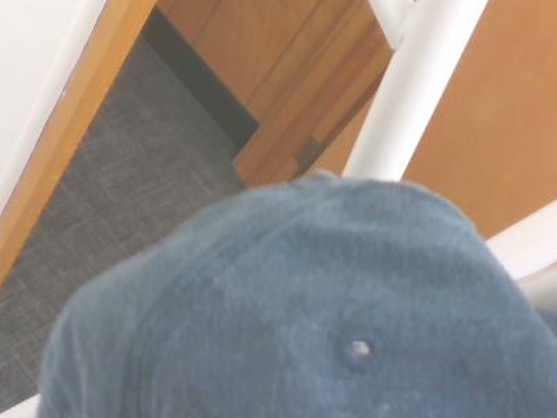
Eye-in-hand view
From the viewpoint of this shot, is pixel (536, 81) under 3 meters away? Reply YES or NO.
YES

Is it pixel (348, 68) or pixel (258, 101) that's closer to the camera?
Pixel (348, 68) sits closer.

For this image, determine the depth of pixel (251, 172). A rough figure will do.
Depth: 2.7 meters.

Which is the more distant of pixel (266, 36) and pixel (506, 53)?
That's pixel (266, 36).

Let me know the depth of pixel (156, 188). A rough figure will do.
I'd estimate 2.4 meters.

